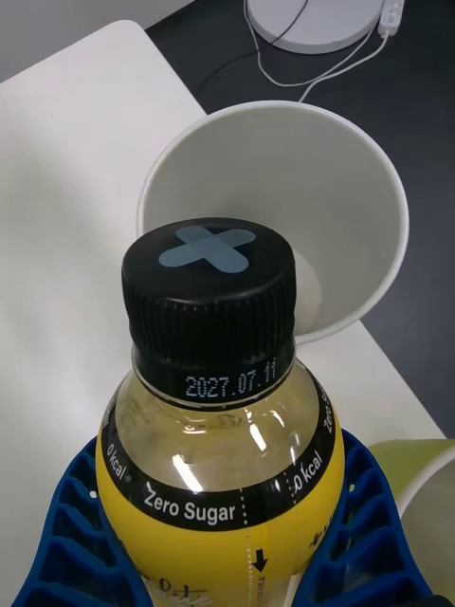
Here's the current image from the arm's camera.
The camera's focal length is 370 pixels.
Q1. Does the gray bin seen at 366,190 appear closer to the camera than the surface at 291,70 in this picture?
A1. Yes.

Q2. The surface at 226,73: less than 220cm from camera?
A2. Yes.

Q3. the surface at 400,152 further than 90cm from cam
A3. Yes.

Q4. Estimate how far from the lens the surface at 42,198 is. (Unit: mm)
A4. It's 578mm away.

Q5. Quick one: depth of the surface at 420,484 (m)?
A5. Its depth is about 0.227m.

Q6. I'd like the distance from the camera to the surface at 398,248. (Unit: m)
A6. Depth: 0.268m.

